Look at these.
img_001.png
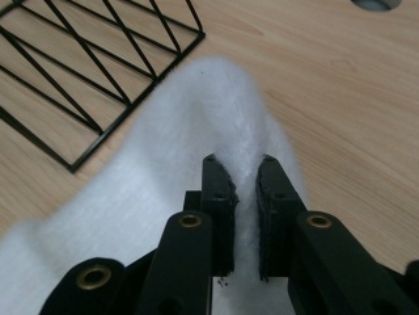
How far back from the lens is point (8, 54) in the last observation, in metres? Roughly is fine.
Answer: 0.26 m.
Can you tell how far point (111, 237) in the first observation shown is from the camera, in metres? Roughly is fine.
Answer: 0.18 m.
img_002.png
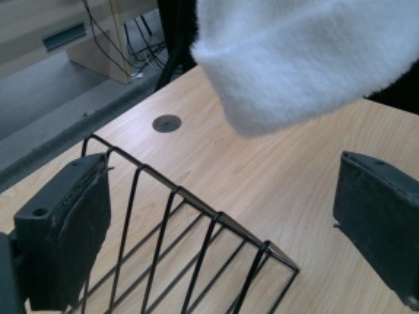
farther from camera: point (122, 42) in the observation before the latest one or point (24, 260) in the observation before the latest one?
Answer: Point (122, 42) in the observation before the latest one.
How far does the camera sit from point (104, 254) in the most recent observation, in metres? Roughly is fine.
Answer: 0.36 m.
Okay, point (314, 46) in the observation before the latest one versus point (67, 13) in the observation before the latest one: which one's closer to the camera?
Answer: Point (314, 46) in the observation before the latest one.
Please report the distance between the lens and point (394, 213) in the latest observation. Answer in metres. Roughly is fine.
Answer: 0.08 m.
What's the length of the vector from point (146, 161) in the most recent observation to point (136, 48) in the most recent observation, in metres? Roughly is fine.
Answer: 1.44 m.
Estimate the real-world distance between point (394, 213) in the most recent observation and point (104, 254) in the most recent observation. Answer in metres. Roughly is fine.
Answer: 0.34 m.
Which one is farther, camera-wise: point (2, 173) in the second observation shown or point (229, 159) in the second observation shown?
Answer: Point (2, 173) in the second observation shown.
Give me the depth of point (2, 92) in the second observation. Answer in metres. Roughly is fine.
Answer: 1.72 m.
